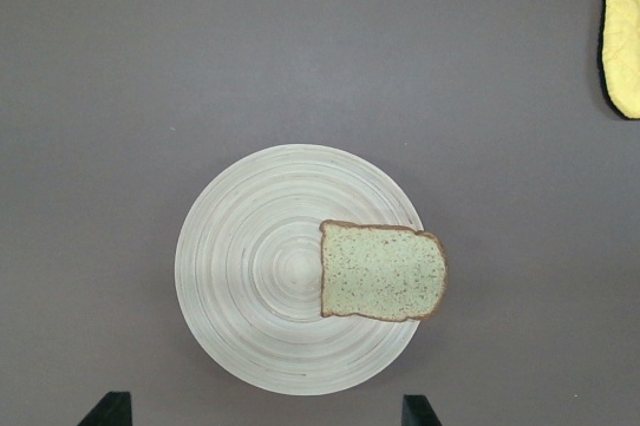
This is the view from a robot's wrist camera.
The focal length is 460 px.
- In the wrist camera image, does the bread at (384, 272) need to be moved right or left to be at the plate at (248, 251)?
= left
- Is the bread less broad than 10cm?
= Nope.
